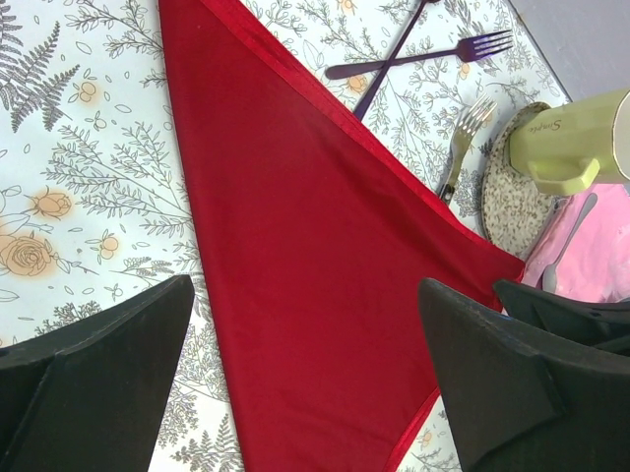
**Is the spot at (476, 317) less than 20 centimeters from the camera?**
yes

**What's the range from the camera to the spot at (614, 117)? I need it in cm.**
about 31.9 centimeters

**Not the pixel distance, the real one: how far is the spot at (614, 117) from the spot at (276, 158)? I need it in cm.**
about 28.5 centimeters

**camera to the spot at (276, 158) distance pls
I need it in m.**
about 0.323 meters

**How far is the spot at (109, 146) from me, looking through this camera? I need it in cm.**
about 27.5 centimeters

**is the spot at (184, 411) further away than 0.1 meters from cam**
yes

